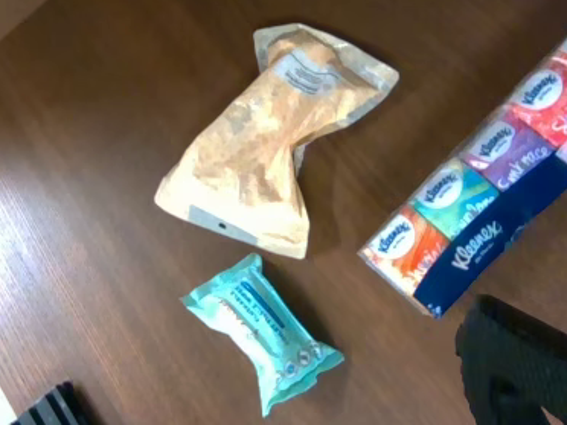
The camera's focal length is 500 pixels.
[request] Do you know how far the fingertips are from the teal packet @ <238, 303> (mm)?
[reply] roughly 326mm
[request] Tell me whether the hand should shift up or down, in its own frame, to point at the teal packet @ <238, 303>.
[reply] down
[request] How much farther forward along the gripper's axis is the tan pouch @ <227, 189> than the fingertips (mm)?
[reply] roughly 316mm
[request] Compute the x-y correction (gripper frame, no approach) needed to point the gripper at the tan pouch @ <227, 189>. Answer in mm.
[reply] right: 6mm, then down: 155mm
